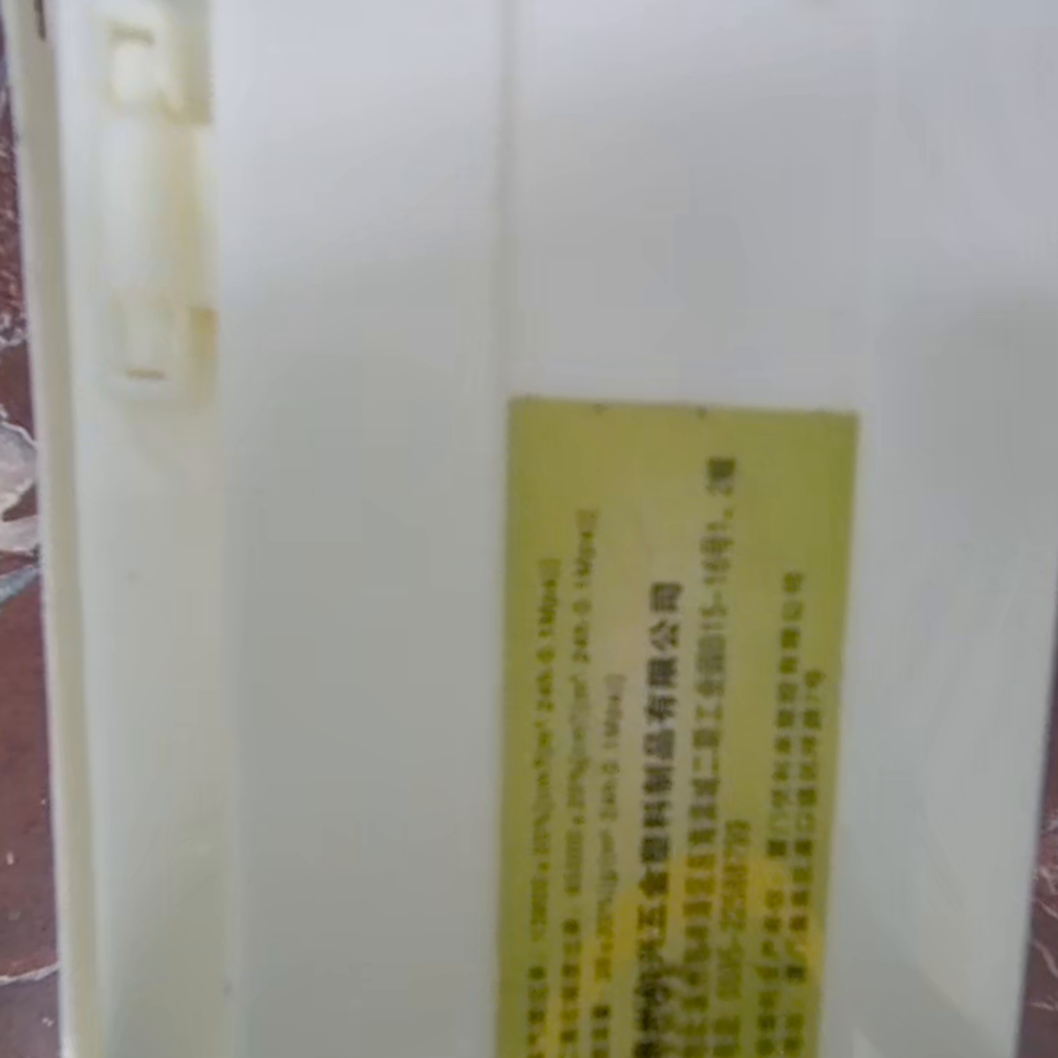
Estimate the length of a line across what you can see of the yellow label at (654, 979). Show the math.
True size: about 2.8 cm
Edges: (500, 973), (820, 987)
Apparent size = sqrt((820 - 500)^2 + (987 - 973)^2) = 320 px
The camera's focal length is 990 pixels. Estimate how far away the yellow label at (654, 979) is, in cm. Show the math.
Distance from the camera = focal length * true size / apparent size = 990 * 2.8 / 320 = 8.7 cm
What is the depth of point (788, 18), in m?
0.077
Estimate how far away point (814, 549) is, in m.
0.083
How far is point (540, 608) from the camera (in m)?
0.080
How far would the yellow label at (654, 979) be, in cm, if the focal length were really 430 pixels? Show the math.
Distance from the camera = focal length * true size / apparent size = 430 * 2.8 / 320 = 3.8 cm
